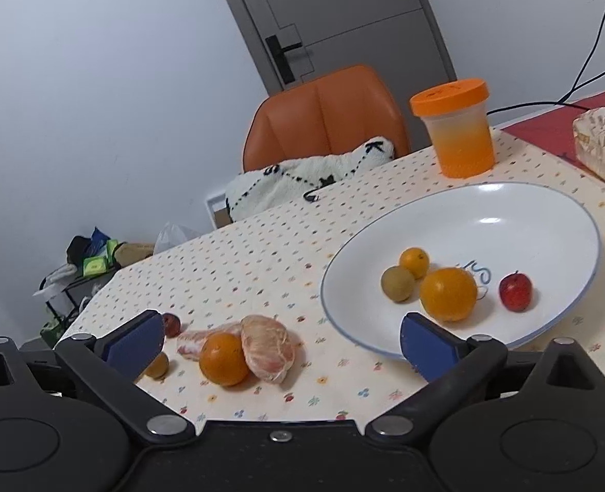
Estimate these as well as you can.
Operator: Say the depth of pixel (539, 252). Reply in plain English.
Robot: 24.7 cm, roughly.
Operator: Say the depth of pixel (60, 113). Reply in plain English.
Robot: 162.8 cm, roughly.
Operator: Say the depth of pixel (585, 170). Reply in plain English.
Robot: 32.9 cm, roughly.
